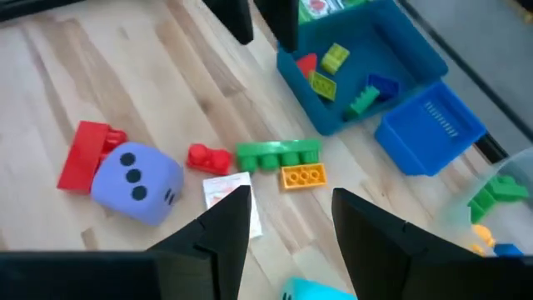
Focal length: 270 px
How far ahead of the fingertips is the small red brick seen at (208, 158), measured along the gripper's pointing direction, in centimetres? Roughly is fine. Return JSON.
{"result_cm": 25}
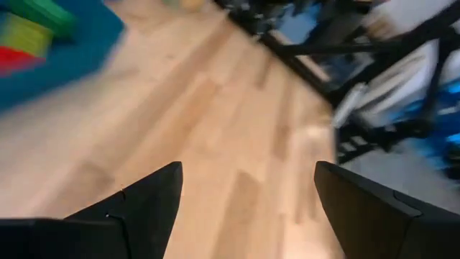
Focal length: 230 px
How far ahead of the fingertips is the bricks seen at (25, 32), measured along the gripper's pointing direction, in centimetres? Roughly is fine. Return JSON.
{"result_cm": 18}
